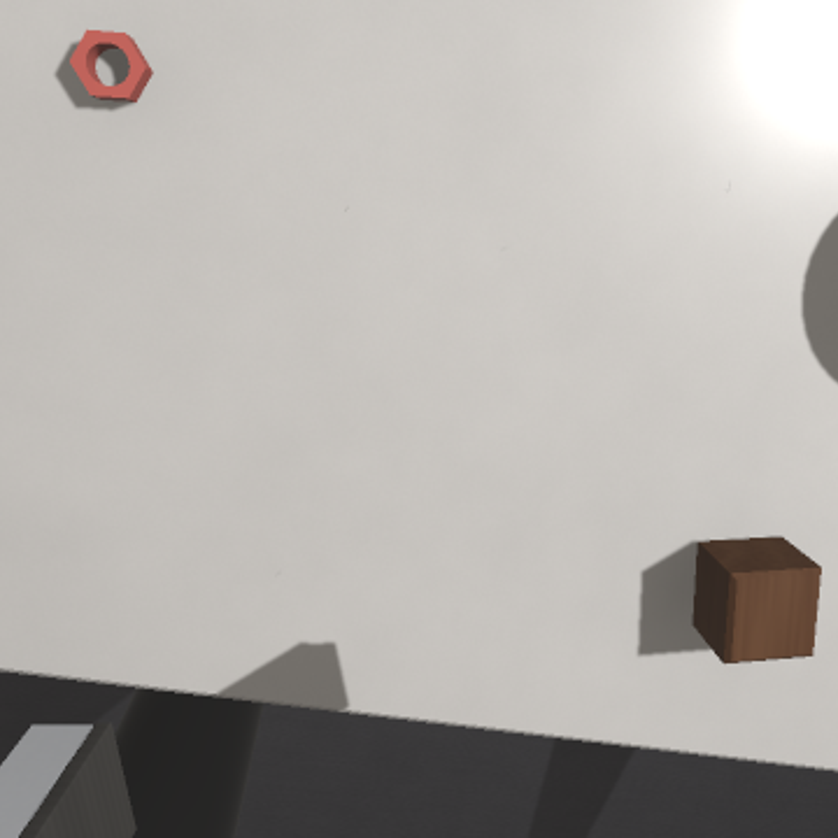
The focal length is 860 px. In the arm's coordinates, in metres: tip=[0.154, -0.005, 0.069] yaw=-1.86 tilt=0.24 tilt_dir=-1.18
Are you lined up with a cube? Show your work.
Cube: pixel (755, 599)
Spot straight below the gripper: (452, 496)
Error right in the picture ~ 0.074 m
Error up in the picture ~ -0.023 m
Picture right, in the arm's axes = (cos(yaw), sin(yaw)) = (cos(-1.86), sin(-1.86)) = (-0.285, -0.958)
Picture up, in the arm's axes = (-sin(yaw), cos(yaw)) = (0.958, -0.285)
Move = error right * picture right + error up * picture up = 0.074 * (-0.285, -0.958) + (-0.023) * (0.958, -0.285) = (-0.043, -0.064) m
Goal = tip + move = (0.154, -0.005) + (-0.043, -0.064) = (0.111, -0.069) m
Distance to move = sqrt((-0.043)**2 + (-0.064)**2) = 0.077 m
Lined up (within 0.02 m)? 0.077 >= 0.02, so no
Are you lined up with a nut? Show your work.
Nut: pixel (94, 50)
Spot straight below the gripper: (452, 496)
Error right in the picture ~ -0.073 m
Error up in the picture ~ 0.105 m
Picture right, in the arm's axes = (cos(yaw), sin(yaw)) = (cos(-1.86), sin(-1.86)) = (-0.285, -0.958)
Picture up, in the arm's axes = (-sin(yaw), cos(yaw)) = (0.958, -0.285)
Move = error right * picture right + error up * picture up = -0.073 * (-0.285, -0.958) + 0.105 * (0.958, -0.285) = (0.121, 0.040) m
Goal = tip + move = (0.154, -0.005) + (0.121, 0.040) = (0.275, 0.035) m
Distance to move = sqrt(0.121**2 + 0.040**2) = 0.127 m
Lined up (within 0.02 m)? 0.127 >= 0.02, so no
